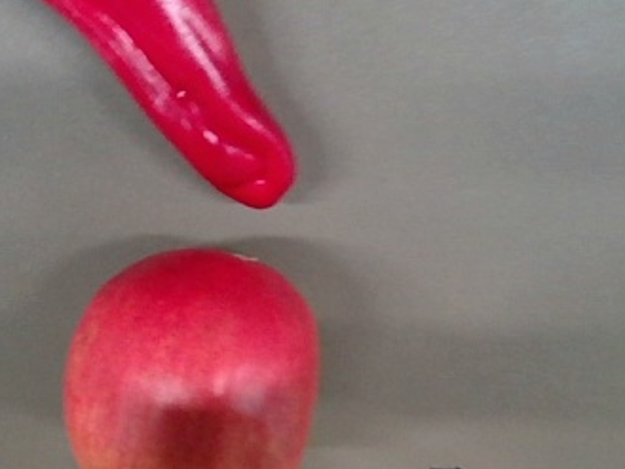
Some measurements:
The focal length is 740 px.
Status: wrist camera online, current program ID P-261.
Query: Estimate depth: the red pomegranate seen at (192, 386). Report lengths in centimeters.
Result: 19 cm.
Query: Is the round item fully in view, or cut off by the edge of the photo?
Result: Cut off by the edge
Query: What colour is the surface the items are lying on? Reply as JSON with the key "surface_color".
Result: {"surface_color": "grey"}
Query: Camera-to-spot at pixel (19, 264) range (centimeters)?
Result: 24 cm.
Query: Tell me how far into the scene the spot at pixel (278, 48) sits, measured from the camera. Report lengths in centimeters.
Result: 22 cm.
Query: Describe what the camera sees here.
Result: A shiny red item that looks like a long pepper comes in from the top left, with its rounded tip pointing down and to the right. Below it is a rounded red fruit, partly out of frame at the bottom. Both lie on a plain grey surface, and most of the right side is empty.
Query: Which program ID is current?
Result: The current program ID is P-261.
